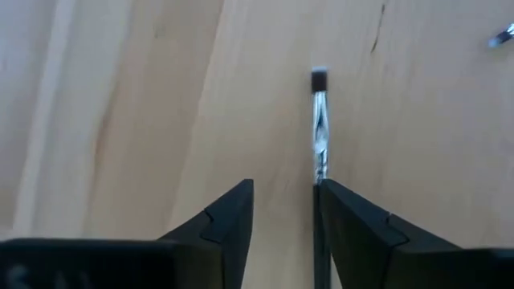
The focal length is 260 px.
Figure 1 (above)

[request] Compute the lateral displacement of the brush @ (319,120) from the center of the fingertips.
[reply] 1.7 centimetres right
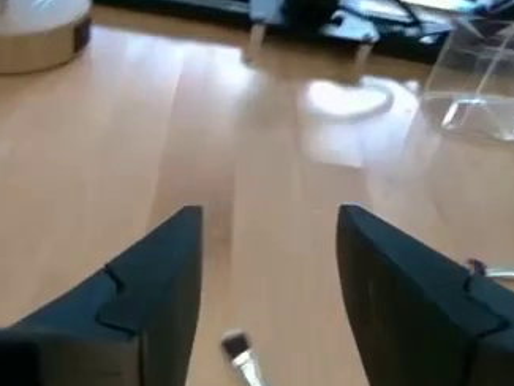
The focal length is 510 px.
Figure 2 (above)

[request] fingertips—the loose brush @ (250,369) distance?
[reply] about 15.1 centimetres
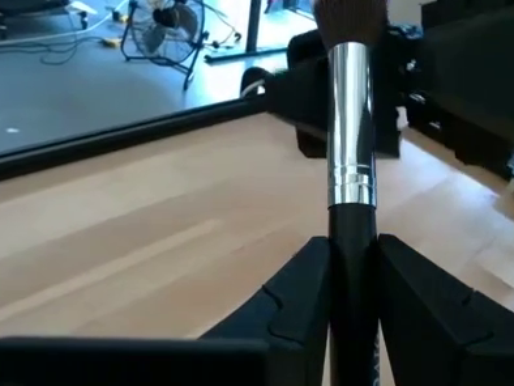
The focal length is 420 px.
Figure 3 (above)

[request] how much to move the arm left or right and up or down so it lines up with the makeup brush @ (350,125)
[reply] 0.2 centimetres right, 3.3 centimetres up
